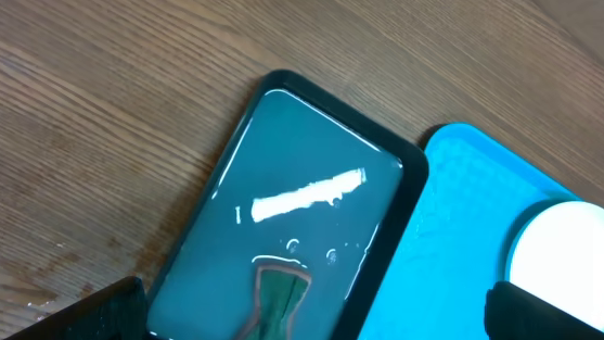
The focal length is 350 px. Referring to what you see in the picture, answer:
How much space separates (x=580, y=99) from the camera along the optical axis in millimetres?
456

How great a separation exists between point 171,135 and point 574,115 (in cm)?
50.0

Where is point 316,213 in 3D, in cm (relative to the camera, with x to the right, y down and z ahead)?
(1.4, 4.3, 35.3)

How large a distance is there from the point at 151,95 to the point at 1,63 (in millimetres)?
114

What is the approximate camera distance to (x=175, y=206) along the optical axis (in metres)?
0.324

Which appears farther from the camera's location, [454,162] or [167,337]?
[454,162]

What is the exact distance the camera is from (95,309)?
76 mm

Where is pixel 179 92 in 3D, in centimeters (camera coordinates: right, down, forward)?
(-11.2, -7.1, 32.9)

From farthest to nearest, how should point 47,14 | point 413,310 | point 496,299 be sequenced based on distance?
point 413,310 → point 47,14 → point 496,299

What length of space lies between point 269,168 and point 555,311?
286 millimetres

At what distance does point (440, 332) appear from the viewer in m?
0.385

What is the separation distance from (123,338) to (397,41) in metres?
0.385

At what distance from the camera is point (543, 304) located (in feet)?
0.246

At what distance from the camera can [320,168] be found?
355 millimetres

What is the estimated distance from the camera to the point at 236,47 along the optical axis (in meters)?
0.344

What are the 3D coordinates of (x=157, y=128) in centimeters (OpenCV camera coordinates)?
(-13.0, -3.7, 32.3)

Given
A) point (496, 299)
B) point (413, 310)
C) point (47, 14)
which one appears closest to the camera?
point (496, 299)

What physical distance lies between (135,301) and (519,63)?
0.496 m

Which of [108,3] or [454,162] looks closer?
[108,3]

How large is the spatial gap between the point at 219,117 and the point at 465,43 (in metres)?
0.302

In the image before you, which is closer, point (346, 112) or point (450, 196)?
point (346, 112)

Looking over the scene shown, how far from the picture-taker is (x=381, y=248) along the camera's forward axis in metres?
0.354

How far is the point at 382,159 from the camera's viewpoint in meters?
0.371
